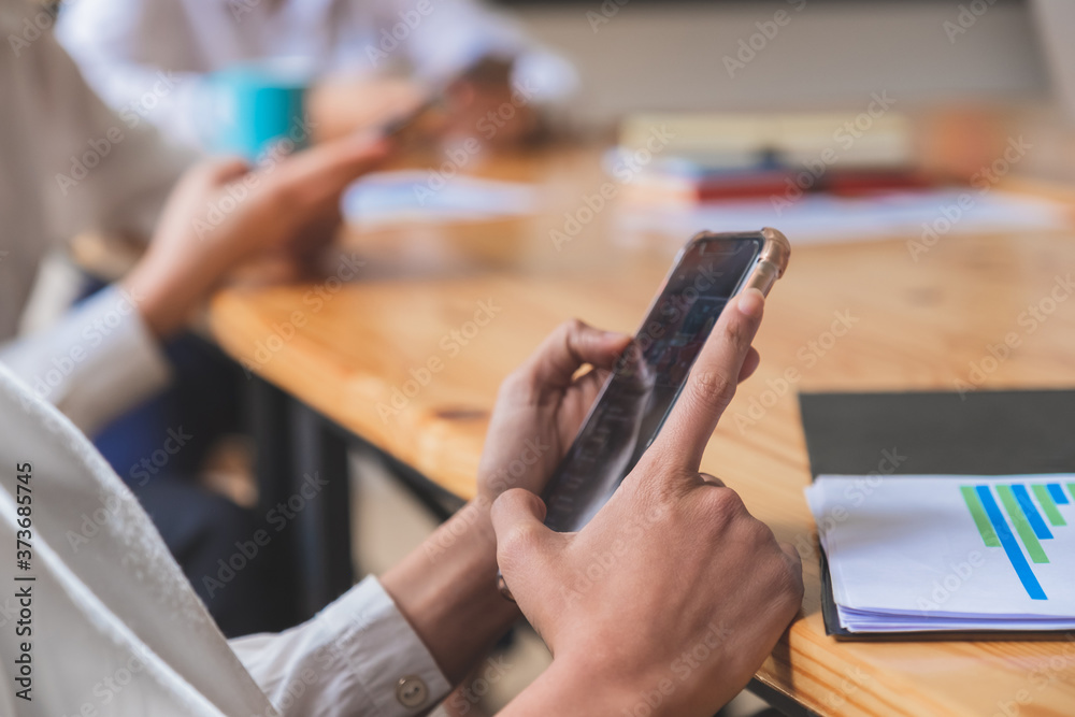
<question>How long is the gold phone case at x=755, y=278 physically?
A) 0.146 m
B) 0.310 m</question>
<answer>A</answer>
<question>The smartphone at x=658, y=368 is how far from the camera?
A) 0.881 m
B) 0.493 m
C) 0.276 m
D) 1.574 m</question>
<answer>B</answer>
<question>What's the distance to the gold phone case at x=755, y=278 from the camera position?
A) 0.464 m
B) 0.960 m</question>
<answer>A</answer>
